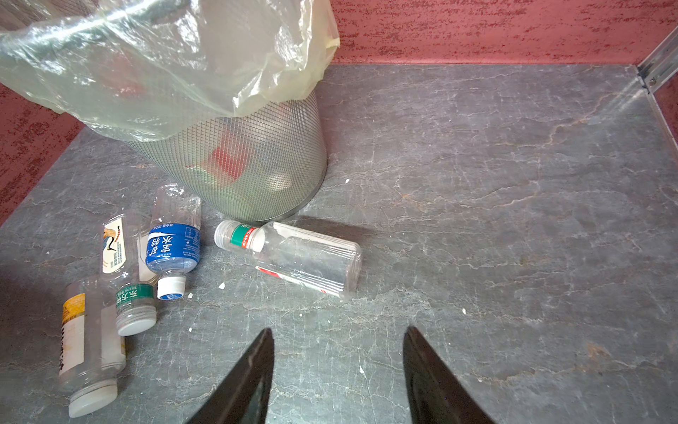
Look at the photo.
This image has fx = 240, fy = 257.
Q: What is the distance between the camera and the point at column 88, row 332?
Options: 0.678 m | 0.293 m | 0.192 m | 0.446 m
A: 0.293 m
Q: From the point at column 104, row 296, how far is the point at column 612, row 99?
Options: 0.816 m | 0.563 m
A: 0.816 m
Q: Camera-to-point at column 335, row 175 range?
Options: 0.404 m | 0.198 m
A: 0.404 m
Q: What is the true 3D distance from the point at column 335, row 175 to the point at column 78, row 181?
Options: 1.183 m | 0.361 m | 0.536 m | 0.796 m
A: 0.536 m
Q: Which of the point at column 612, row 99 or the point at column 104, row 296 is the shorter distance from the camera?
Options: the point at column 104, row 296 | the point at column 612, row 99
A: the point at column 104, row 296
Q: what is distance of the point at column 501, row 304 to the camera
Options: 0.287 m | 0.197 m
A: 0.287 m
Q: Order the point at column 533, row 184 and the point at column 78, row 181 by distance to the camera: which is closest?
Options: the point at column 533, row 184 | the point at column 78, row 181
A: the point at column 533, row 184
